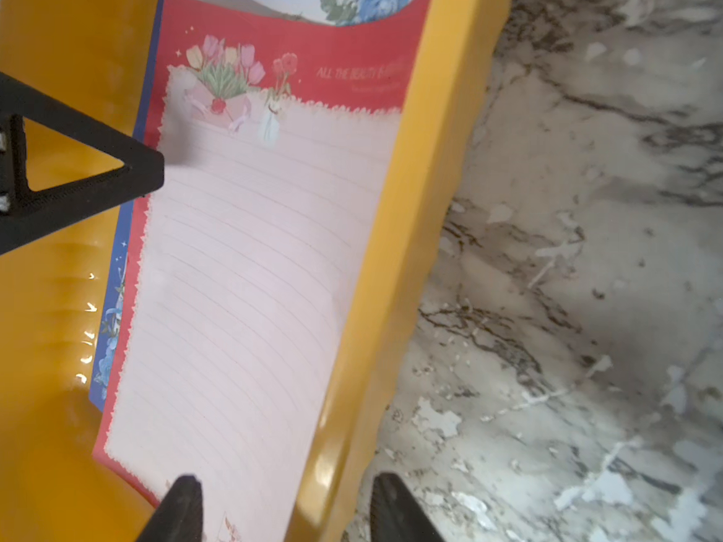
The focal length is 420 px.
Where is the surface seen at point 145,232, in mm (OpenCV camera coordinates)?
(-119, -20, 210)

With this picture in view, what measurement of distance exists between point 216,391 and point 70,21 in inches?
7.83

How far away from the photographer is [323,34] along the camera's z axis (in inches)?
6.15

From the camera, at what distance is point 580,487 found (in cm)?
13.7

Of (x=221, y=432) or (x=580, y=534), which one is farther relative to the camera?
(x=221, y=432)

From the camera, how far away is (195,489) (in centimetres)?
8.4

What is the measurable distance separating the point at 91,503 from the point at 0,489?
0.181 feet

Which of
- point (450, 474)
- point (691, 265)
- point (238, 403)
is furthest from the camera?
point (238, 403)

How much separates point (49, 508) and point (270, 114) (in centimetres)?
23.5

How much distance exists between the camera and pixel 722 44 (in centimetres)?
12.2

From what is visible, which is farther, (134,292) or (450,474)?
(134,292)

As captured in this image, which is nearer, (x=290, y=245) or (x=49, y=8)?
(x=290, y=245)

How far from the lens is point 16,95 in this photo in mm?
110

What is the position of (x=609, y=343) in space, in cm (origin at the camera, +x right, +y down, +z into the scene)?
(6.6, 1.9, 13.3)

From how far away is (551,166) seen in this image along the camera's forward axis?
0.138 m

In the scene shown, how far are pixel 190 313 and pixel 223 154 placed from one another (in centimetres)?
7.3

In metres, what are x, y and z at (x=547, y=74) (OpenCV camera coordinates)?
(0.053, -0.055, 0.138)

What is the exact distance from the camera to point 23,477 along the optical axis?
21.3 cm

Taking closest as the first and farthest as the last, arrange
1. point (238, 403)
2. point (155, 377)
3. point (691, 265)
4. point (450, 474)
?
1. point (691, 265)
2. point (450, 474)
3. point (238, 403)
4. point (155, 377)

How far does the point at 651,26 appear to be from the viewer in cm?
12.8

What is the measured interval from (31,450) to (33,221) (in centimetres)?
18.4

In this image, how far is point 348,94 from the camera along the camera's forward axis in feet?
0.504
